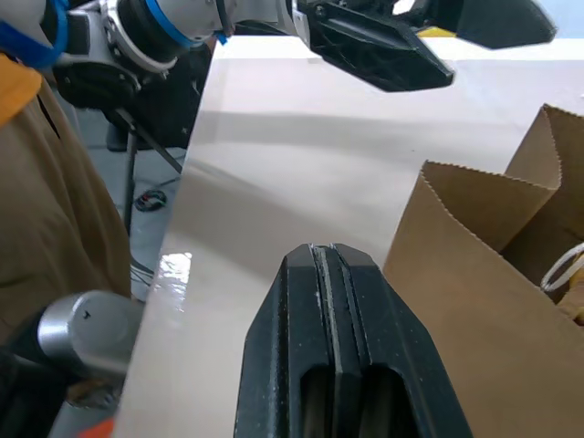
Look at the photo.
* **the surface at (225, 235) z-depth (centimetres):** 28
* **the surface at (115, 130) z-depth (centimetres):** 98
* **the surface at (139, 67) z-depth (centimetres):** 28
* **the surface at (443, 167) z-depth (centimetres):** 14
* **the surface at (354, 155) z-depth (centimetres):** 35
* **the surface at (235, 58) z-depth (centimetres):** 53
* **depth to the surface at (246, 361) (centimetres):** 6
